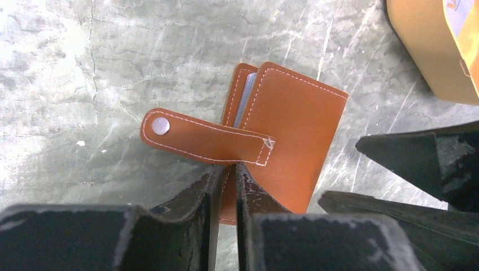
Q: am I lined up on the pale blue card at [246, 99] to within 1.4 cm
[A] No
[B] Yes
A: A
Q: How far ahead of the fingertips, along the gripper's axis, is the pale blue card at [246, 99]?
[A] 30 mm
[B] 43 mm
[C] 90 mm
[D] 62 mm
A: A
